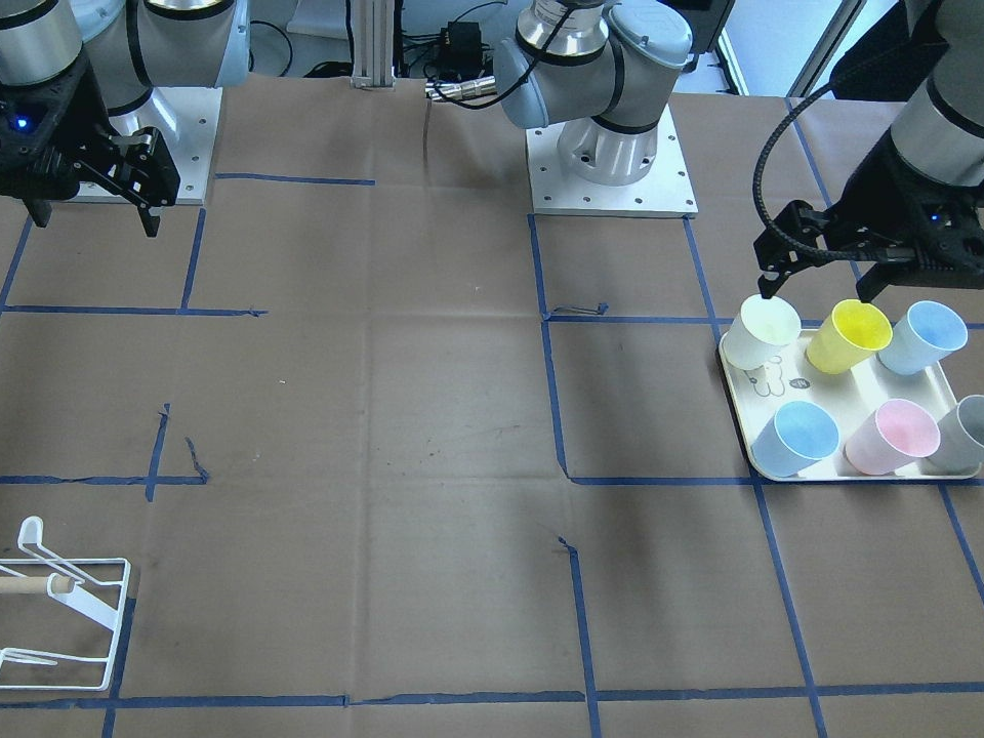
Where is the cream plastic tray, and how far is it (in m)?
(848, 394), 0.943 m
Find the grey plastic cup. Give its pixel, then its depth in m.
(981, 427), 0.879 m
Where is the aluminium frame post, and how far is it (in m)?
(372, 21), 1.090 m
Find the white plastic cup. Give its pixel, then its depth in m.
(763, 325), 0.943 m
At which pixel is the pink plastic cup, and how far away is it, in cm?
(900, 433), 87.4 cm
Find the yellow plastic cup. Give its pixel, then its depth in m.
(851, 333), 0.931 m
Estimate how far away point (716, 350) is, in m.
0.965
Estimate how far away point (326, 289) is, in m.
0.989
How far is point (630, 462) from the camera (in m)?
0.887
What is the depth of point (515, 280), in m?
1.015
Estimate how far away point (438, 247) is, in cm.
103.8
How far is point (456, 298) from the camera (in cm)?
99.3
